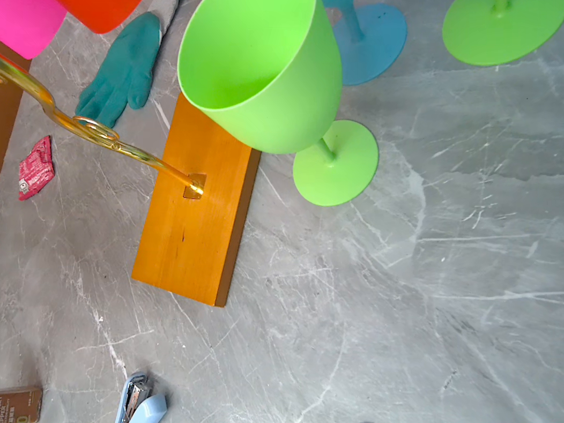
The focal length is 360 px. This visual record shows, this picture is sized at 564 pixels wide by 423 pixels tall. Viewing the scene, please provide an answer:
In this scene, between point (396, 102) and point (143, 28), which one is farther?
point (143, 28)

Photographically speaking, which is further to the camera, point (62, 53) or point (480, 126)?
point (62, 53)

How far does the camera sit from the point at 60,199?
509 millimetres

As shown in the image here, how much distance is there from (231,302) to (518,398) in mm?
216

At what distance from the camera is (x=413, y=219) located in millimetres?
298

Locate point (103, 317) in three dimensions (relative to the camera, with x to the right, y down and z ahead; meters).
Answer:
(-0.220, 0.122, 0.407)

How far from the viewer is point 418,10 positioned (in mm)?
344

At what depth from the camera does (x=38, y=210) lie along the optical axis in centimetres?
53.1

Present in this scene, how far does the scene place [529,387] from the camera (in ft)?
0.80

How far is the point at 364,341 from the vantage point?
286 millimetres

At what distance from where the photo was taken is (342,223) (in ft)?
1.05

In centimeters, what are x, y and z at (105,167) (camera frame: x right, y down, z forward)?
(-25.2, -6.0, 48.1)

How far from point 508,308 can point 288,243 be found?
16.0 centimetres

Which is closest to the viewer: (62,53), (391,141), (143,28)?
(391,141)

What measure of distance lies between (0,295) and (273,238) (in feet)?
1.64

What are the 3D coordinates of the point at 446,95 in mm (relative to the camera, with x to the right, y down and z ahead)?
(123, -83, 314)

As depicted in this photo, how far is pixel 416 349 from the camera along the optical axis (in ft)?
0.89

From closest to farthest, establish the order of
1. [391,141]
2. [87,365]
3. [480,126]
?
[480,126] → [391,141] → [87,365]

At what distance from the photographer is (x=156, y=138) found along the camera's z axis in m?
0.45

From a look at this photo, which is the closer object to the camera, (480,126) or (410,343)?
(410,343)

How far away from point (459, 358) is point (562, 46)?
0.690ft

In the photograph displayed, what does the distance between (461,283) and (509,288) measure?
0.085ft

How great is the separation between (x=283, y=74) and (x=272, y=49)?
0.09 m
